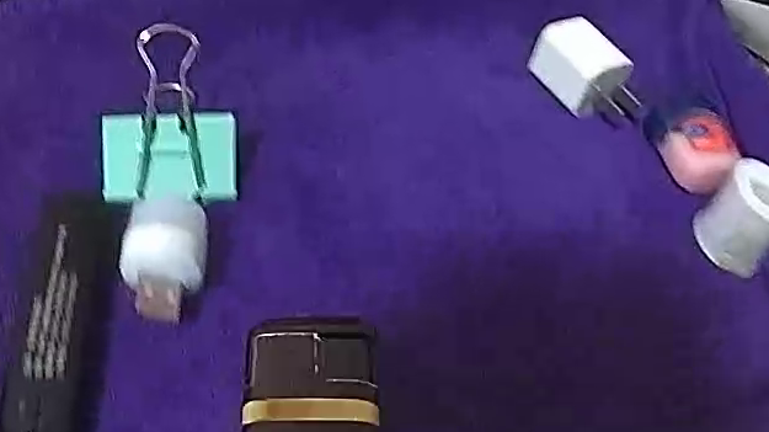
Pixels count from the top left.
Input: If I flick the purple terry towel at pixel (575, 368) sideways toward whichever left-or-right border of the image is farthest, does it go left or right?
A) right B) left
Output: B) left
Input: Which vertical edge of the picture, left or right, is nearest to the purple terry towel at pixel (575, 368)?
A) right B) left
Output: A) right
